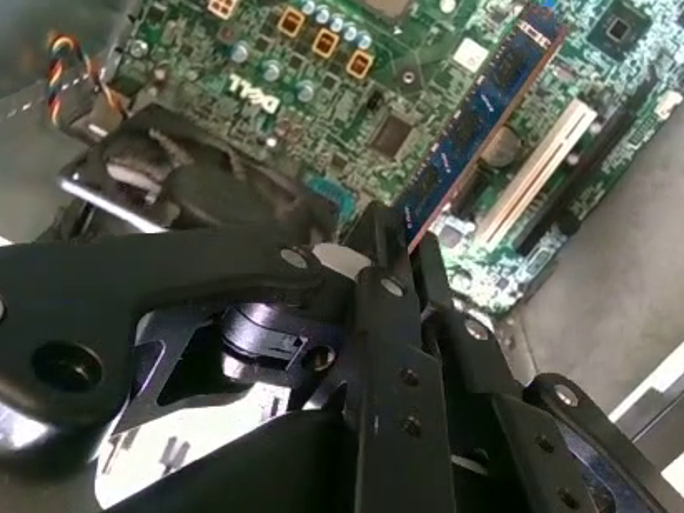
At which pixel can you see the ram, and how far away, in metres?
[478, 124], 0.153 metres

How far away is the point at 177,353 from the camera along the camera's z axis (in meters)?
0.097

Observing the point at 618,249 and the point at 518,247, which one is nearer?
the point at 618,249

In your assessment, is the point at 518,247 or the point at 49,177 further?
the point at 518,247

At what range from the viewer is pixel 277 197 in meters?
0.274

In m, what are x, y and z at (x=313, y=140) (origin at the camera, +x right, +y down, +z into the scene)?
(-0.014, -0.059, 0.338)

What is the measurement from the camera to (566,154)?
0.321 m

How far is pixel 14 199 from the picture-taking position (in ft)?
0.729

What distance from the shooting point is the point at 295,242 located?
12.0cm

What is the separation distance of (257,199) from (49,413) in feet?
0.661

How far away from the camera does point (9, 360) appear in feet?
0.222

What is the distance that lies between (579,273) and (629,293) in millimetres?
45

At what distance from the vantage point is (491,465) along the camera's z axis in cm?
8.8

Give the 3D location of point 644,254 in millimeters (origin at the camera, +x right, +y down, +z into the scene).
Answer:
(136, -1, 289)

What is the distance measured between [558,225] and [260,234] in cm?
26.6

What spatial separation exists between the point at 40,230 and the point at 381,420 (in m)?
0.168

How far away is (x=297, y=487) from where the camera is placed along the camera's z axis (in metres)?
0.074

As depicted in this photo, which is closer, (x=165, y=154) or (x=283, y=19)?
(x=165, y=154)
